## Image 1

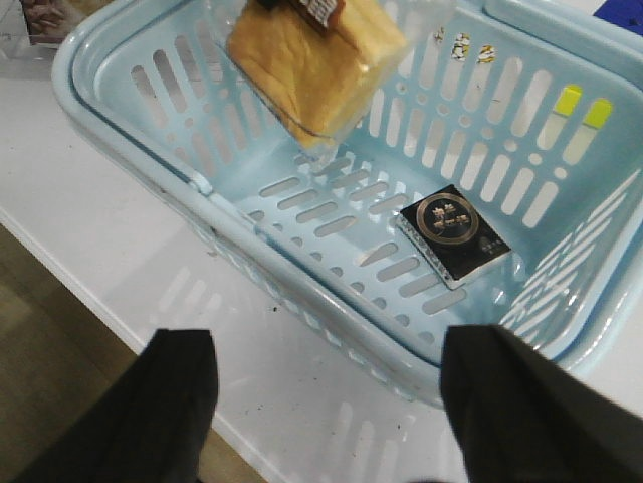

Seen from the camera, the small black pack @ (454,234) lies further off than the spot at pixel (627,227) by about 17 centimetres.
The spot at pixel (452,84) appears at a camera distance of 35 centimetres.
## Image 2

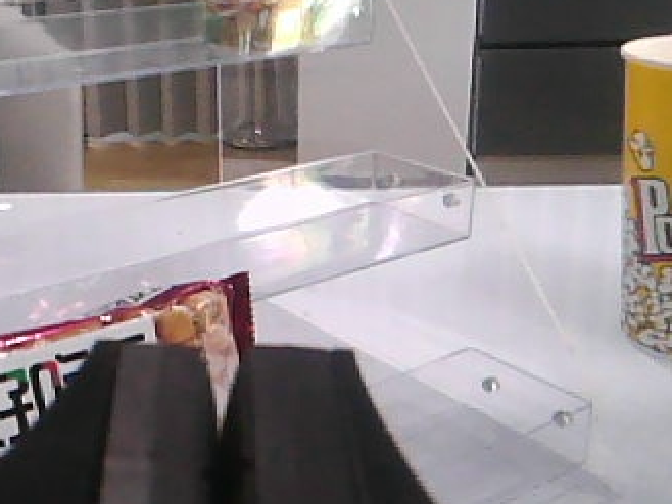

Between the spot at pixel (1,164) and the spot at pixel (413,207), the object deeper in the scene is the spot at pixel (1,164).
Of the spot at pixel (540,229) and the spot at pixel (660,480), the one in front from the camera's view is the spot at pixel (660,480).
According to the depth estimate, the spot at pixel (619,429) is 55 centimetres from the camera.
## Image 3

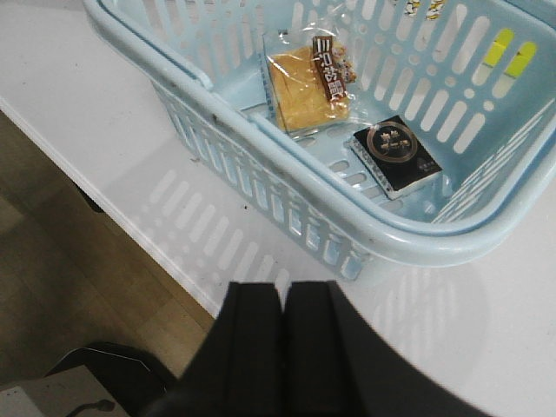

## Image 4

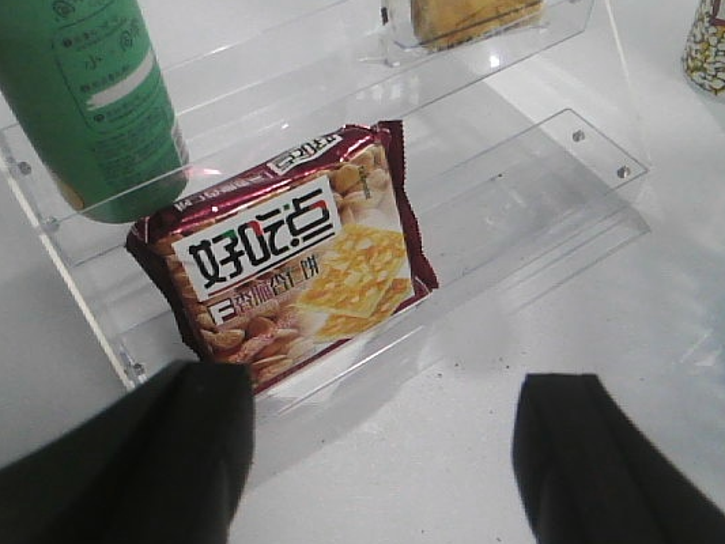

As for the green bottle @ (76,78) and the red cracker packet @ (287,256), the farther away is the red cracker packet.
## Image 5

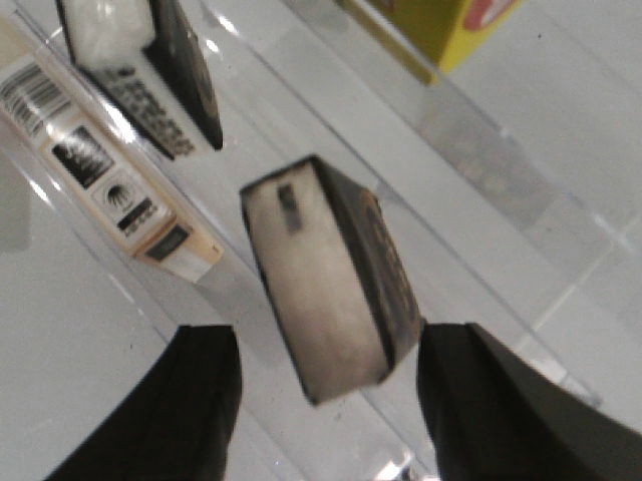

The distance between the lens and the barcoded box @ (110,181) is 19 centimetres.
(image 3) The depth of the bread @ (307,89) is 41 centimetres.
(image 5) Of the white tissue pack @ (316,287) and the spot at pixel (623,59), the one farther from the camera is the spot at pixel (623,59).
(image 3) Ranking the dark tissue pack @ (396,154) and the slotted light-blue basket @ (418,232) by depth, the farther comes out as the dark tissue pack.
